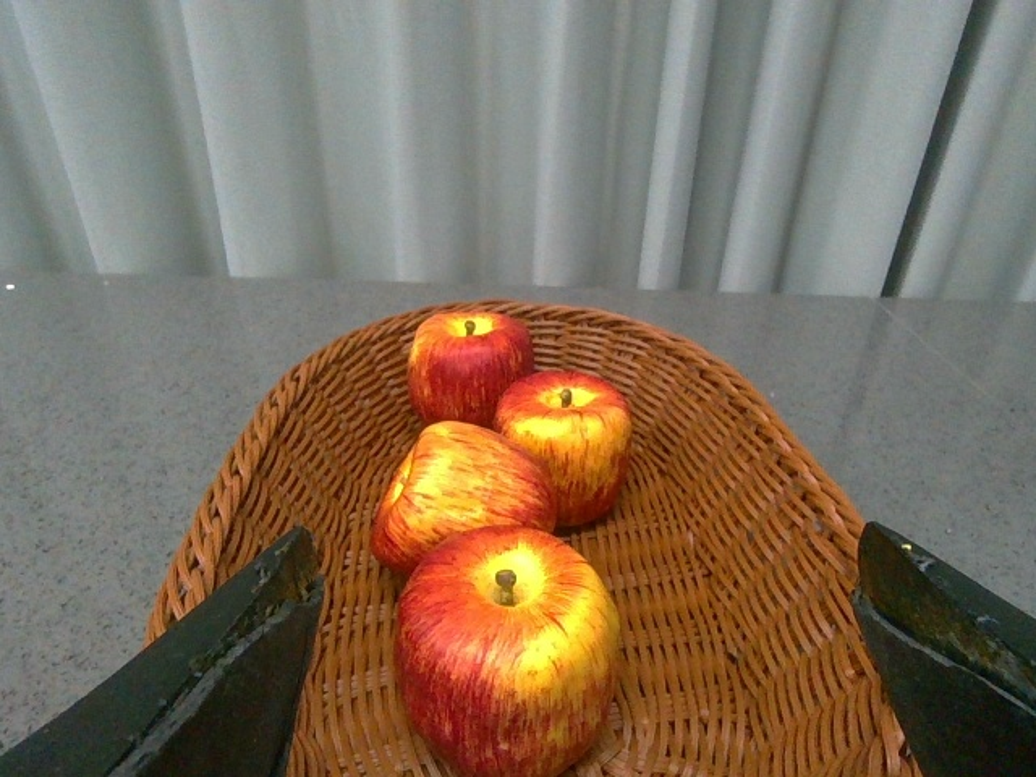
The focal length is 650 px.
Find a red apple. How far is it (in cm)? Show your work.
Pixel: (465, 355)
Edges: (408, 369), (531, 369)
Apparent size = 531 - 408 = 123 px
Real size ≈ 6.5 cm
Depth = focal length · real size / apparent size = 650 · 6.5 / 123 = 34.3 cm
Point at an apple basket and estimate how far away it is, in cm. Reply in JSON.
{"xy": [724, 549], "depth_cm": 28.4}
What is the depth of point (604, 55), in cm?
55.5
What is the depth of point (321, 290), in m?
0.61
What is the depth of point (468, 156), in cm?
61.3
